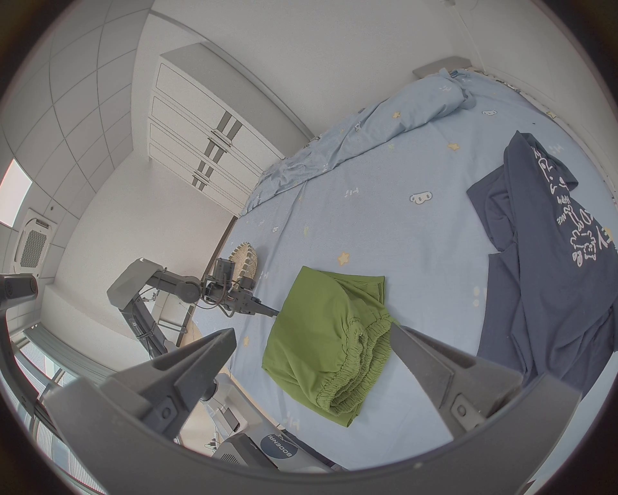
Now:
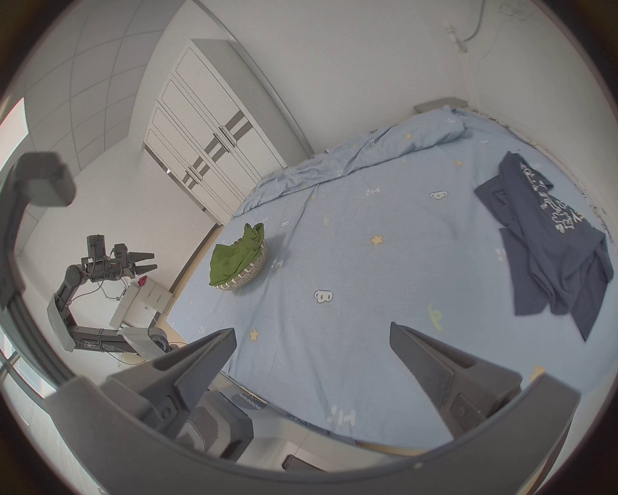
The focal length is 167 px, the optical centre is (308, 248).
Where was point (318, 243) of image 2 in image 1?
[296, 256]
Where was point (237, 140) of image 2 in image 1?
[231, 140]
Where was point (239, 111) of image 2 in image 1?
[226, 112]
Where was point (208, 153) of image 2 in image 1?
[208, 156]
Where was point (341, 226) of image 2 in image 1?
[316, 237]
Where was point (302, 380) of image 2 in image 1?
[271, 385]
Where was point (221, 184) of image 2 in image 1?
[227, 183]
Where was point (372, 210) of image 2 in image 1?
[346, 219]
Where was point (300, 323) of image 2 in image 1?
hidden
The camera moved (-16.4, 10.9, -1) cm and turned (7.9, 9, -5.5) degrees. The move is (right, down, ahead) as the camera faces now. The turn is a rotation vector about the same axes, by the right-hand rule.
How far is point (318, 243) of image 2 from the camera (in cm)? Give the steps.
Same point in image 1: (296, 256)
Lens distortion: small
Without the rotation = (296, 256) rotated by (-7.9, -9, 5.5) degrees = (267, 277)
Shift in x = 267 - 318 = -51 px
Pixels from centre = 267 - 308 = -41 px
Depth = (focal length * move right - pixels from centre * move ahead) / shift = (167 * (-16.4) - (-41) * (-1)) / (-51) = (-2738.8 - 41) / (-51) = -2779.8 / (-51) = 54.5 cm
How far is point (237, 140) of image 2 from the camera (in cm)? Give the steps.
Same point in image 1: (231, 140)
Lens distortion: too large to triangulate
Depth ≈ 133.2 cm
